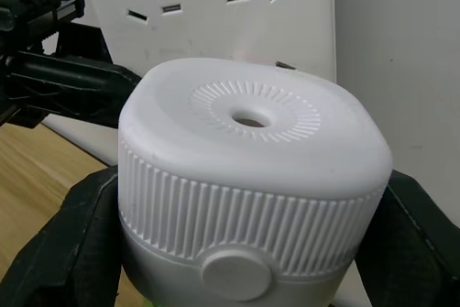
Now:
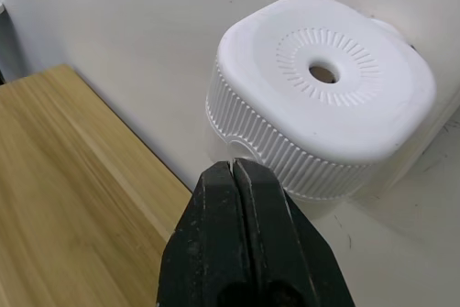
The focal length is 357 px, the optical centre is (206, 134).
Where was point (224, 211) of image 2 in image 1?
on the gripper
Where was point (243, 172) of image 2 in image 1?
on the gripper
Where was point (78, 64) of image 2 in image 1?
hidden
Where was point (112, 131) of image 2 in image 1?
[72, 159]
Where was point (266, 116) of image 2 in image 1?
moved
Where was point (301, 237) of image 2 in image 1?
on the gripper
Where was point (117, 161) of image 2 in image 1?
hidden
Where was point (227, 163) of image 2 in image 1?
on the gripper
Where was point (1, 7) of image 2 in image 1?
out of view
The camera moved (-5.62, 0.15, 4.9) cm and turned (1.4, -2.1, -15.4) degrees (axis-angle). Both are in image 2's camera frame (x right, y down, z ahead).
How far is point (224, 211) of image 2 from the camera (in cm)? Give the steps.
Same point in image 1: it moves with the camera, so can't triangulate
Depth ≈ 7.0 cm
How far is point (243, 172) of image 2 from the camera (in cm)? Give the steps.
Same point in image 1: it moves with the camera, so can't triangulate
Depth ≈ 8.2 cm
